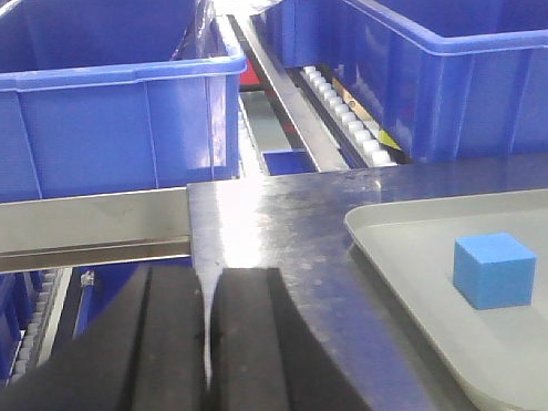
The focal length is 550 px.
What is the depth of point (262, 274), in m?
0.116
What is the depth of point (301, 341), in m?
0.092
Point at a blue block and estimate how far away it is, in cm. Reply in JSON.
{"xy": [494, 267], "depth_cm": 34.4}
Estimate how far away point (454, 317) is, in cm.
35.0
